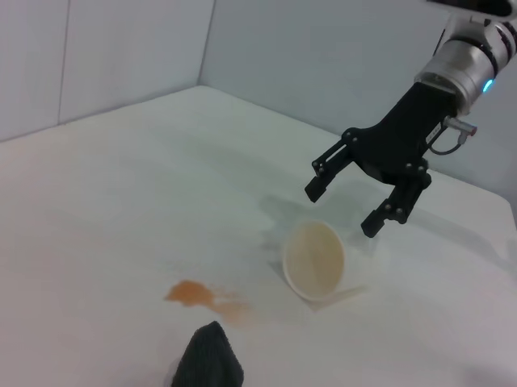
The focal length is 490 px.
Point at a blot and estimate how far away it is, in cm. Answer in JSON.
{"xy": [191, 293], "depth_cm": 40.7}
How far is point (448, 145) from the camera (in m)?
0.848
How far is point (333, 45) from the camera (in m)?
0.847
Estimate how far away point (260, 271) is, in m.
0.461
